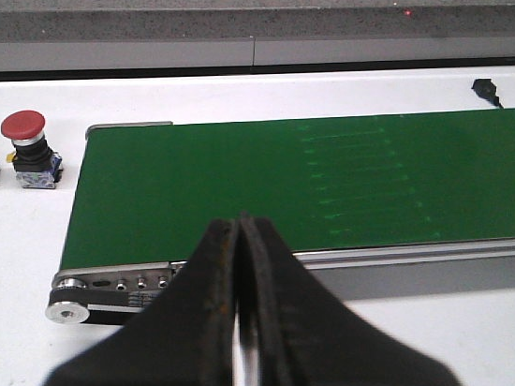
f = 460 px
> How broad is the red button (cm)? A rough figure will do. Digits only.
4
